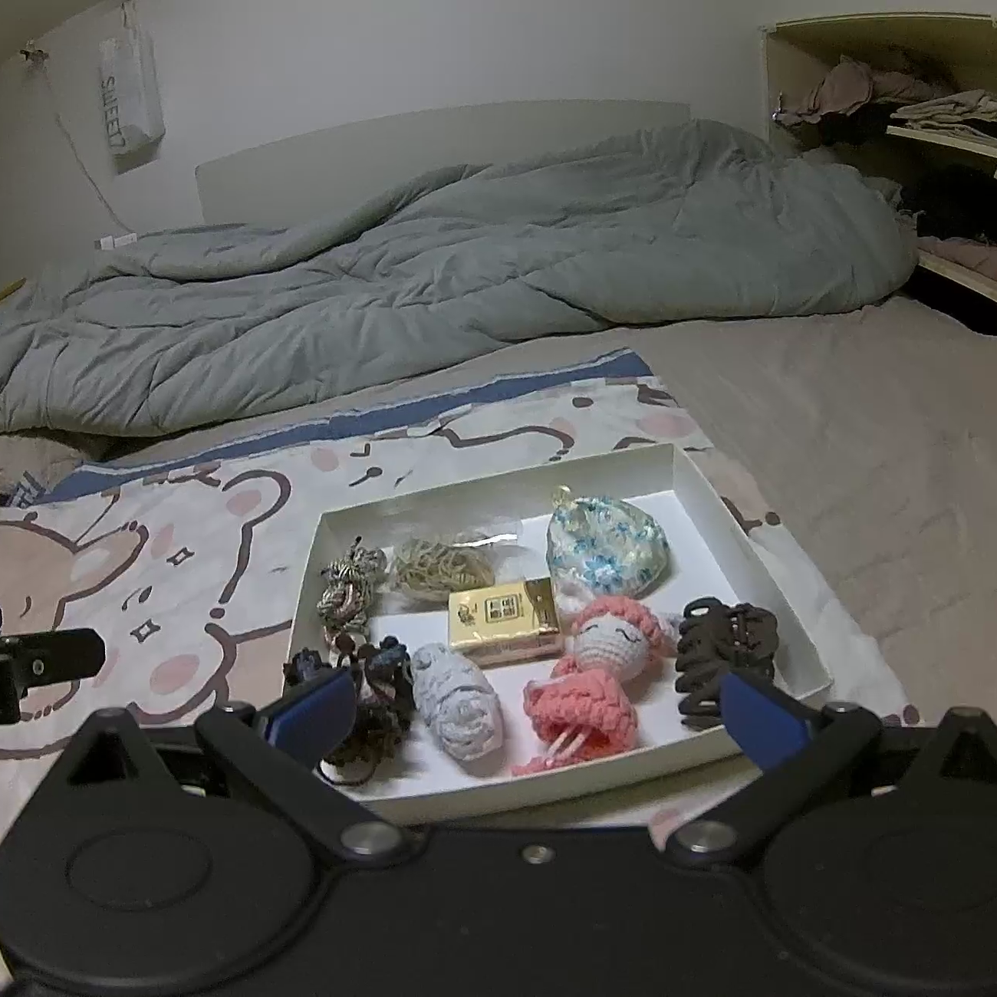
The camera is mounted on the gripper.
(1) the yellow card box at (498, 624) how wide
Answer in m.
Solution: 0.073 meters
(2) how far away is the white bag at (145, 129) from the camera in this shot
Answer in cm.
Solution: 77.1 centimeters
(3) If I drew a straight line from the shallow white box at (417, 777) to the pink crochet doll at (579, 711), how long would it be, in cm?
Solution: 11.0 centimeters
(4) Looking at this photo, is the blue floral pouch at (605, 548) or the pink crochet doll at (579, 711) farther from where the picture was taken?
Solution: the blue floral pouch
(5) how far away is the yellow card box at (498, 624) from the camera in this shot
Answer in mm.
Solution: 373 millimeters
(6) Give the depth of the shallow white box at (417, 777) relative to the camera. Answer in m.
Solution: 0.318 meters
